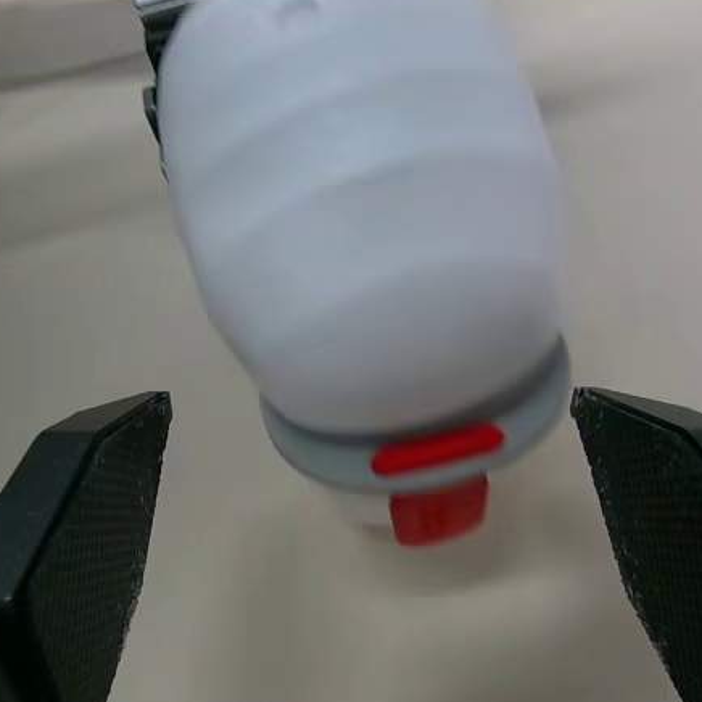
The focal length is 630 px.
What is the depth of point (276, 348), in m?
0.082
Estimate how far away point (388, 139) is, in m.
0.080
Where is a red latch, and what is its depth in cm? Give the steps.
Location: (435, 450)
Endpoints: (371, 465), (502, 434)
Apparent size = sqrt((502 - 371)**2 + (465 - 434)**2) = 135 px
Physical size ~ 1.9 cm
Distance from the camera = focal length * physical size / apparent size = 630 * 1.9 / 135 = 8.9 cm
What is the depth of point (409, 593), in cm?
12.1
